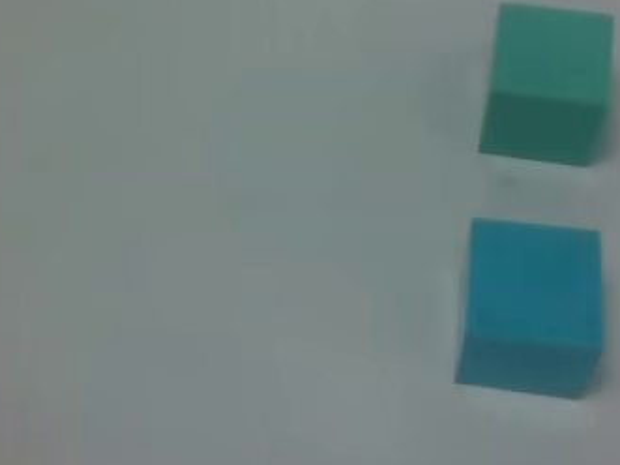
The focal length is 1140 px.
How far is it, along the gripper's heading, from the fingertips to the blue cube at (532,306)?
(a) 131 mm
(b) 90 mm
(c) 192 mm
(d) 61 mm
c
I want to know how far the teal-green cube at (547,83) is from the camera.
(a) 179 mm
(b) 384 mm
b
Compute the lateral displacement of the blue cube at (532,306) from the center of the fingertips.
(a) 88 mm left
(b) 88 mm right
b
